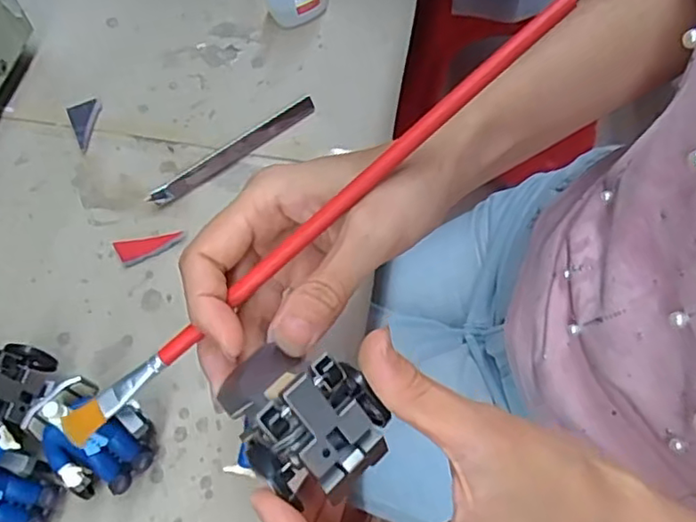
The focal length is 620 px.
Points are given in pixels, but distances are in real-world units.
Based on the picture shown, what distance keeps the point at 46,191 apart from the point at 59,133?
46 mm

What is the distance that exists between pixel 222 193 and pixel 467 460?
25.4 centimetres

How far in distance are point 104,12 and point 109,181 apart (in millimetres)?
152

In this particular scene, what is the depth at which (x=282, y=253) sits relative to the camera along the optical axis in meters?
0.243

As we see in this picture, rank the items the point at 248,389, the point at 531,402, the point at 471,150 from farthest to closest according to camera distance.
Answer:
the point at 531,402
the point at 471,150
the point at 248,389

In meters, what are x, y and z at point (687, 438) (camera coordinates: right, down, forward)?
(0.164, 0.086, 0.298)

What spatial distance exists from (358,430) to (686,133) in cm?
18.2

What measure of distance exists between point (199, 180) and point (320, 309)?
0.195m

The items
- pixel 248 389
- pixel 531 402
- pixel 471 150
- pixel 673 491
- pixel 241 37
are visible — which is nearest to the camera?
pixel 248 389

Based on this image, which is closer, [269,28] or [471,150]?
[471,150]

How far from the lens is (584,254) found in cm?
36.6

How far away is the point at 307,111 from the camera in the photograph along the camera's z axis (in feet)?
1.377

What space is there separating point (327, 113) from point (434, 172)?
0.191 m

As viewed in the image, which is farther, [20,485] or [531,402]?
[531,402]

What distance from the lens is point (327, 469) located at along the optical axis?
20.1 centimetres

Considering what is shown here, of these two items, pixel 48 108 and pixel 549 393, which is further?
pixel 48 108

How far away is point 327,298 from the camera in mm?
235

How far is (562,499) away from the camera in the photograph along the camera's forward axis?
20.7cm

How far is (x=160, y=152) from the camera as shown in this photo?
410 mm

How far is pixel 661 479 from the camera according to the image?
1.157 ft

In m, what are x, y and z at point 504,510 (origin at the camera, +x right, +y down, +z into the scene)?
(0.050, 0.080, 0.196)

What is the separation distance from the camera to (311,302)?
234 mm

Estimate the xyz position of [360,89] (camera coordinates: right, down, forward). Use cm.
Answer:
(0.8, -12.0, 43.6)
